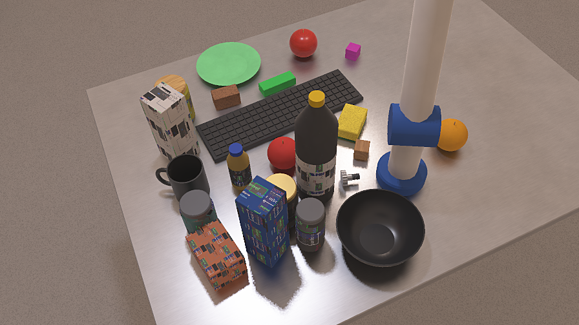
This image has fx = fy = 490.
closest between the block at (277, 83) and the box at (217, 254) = The box.
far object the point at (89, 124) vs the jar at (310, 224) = The point at (89, 124).
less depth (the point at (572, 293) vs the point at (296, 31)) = The point at (296, 31).
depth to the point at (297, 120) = 96.4 centimeters.
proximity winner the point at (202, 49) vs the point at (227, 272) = The point at (227, 272).
